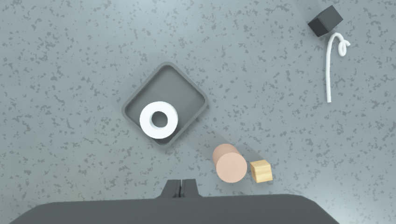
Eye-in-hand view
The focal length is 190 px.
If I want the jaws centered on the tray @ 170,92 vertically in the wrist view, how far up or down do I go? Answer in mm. 79 up
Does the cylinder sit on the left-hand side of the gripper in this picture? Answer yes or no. no
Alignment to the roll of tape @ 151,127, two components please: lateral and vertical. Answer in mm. 62 to the left and 20 up
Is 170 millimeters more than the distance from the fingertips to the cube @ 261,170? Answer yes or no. no
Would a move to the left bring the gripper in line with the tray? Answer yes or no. yes
